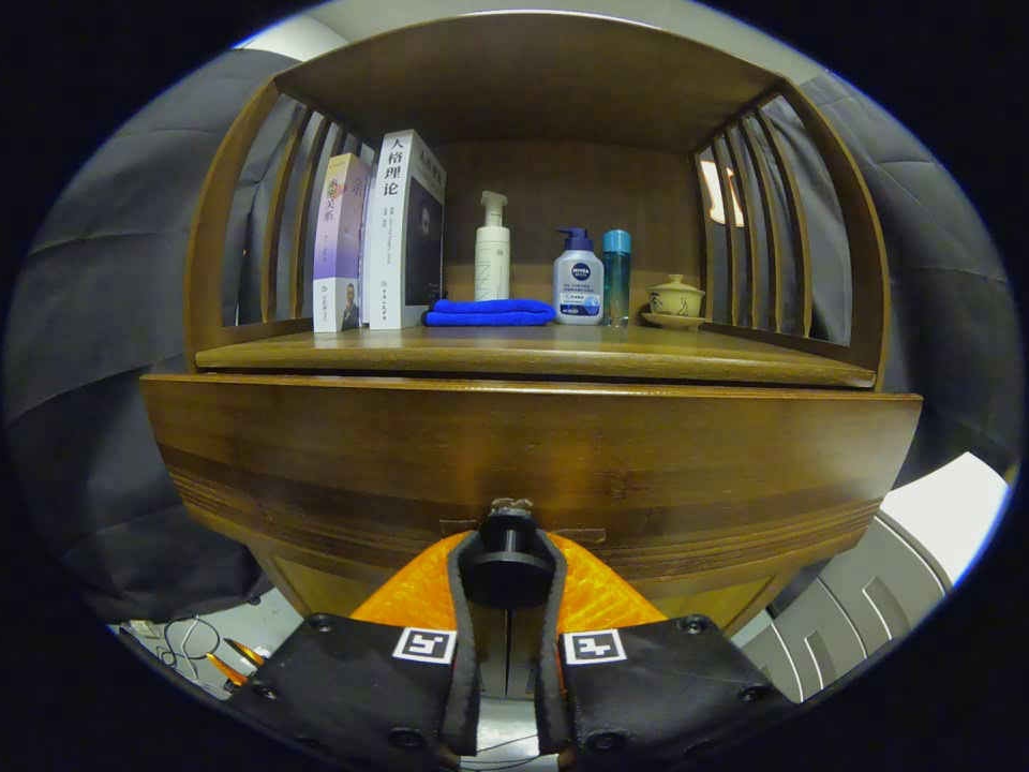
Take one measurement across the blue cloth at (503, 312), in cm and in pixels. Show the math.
Physical size ≈ 13.2 cm
Edges: (427, 312), (553, 312)
Size in the image = 553 - 427 = 126 px
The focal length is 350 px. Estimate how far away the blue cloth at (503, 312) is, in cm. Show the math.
Distance = focal length × physical size / size in the image = 350 × 13.2 / 126 = 36.7 cm
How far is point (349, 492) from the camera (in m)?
0.161
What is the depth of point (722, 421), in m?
0.138
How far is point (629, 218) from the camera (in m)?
0.444
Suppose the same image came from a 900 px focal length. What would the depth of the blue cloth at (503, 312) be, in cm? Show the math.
Distance = focal length × physical size / size in the image = 900 × 13.2 / 126 = 94.3 cm
